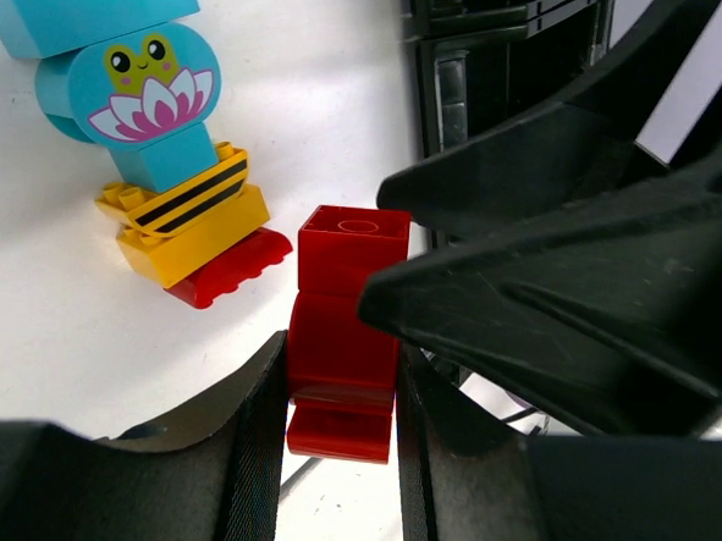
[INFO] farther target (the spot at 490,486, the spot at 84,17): the spot at 84,17
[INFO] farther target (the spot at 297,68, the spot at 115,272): the spot at 297,68
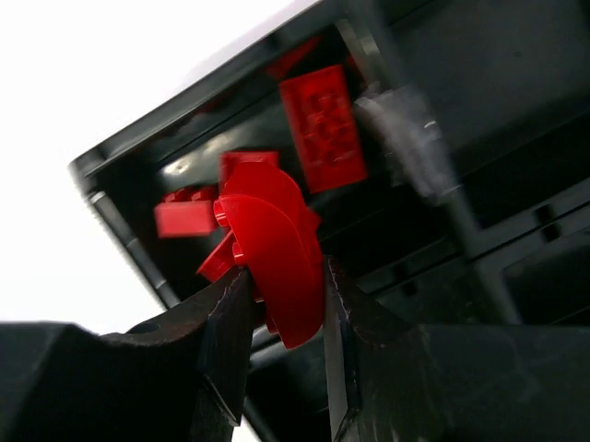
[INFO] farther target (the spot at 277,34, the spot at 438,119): the spot at 438,119
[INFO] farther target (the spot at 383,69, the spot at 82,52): the spot at 82,52
